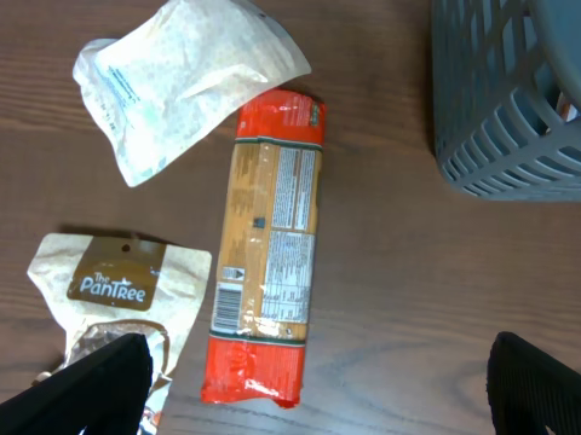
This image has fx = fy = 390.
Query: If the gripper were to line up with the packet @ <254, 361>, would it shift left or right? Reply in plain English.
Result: Left for the packet @ <254, 361>.
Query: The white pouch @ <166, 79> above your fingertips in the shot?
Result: Yes.
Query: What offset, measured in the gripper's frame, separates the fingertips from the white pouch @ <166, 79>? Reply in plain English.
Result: 13.2 centimeters to the left, 2.8 centimeters up and 31.5 centimeters forward to get there.
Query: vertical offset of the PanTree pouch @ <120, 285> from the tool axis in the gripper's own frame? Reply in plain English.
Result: The up/down offset of the PanTree pouch @ <120, 285> from the tool axis, in the gripper frame, is 13.5 centimeters down.
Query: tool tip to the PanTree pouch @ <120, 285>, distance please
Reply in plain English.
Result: About 30.3 centimeters straight-line.
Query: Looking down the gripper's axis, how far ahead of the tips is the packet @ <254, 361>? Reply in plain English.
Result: Something like 18.1 centimeters.
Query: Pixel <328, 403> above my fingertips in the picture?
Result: No.
